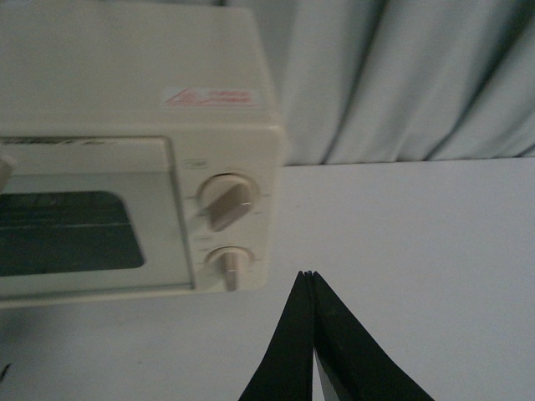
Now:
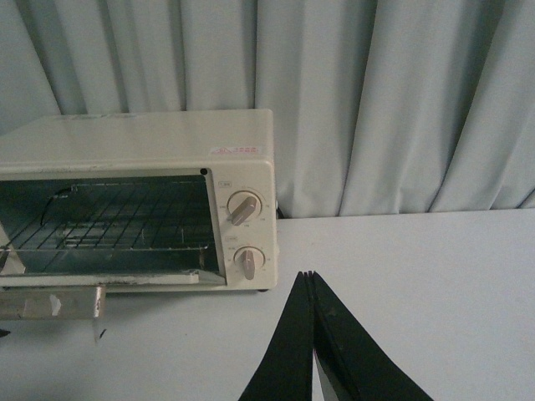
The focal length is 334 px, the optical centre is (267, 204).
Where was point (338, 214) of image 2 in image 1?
[323, 162]
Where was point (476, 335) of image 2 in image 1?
[499, 332]
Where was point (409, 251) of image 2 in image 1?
[412, 215]
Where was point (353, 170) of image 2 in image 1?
[354, 110]
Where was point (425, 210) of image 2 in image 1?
[424, 157]
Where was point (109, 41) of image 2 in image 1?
out of view
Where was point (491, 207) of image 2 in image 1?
[494, 156]
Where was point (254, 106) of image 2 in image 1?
[222, 2]
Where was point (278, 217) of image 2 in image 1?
hidden
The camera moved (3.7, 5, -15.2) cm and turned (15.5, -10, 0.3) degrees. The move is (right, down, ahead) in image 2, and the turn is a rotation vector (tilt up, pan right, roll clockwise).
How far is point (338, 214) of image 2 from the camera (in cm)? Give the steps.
In image 1: (323, 162)
Lens distortion: small
Without the rotation = (323, 162) rotated by (-15.5, 10, -0.3) degrees = (386, 253)
Shift in x = 386 - 338 = 48 px
Pixels from centre = 386 - 267 = 119 px
Depth = (focal length * move right - pixels from centre * move ahead) / shift = (334 * 3.7 - 119 * (-15.2)) / 48 = (1235.8 - (-1808.8)) / 48 = 3044.6 / 48 = 63.4 cm
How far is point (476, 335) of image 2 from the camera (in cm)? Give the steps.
In image 1: (499, 332)
Lens distortion: small
Without the rotation = (499, 332) rotated by (-15.5, 10, -0.3) degrees = (657, 486)
Shift in x = 657 - 476 = 181 px
Pixels from centre = 657 - 267 = 390 px
Depth = (focal length * move right - pixels from centre * move ahead) / shift = (334 * 3.7 - 390 * (-15.2)) / 181 = (1235.8 - (-5928)) / 181 = 7163.8 / 181 = 39.6 cm
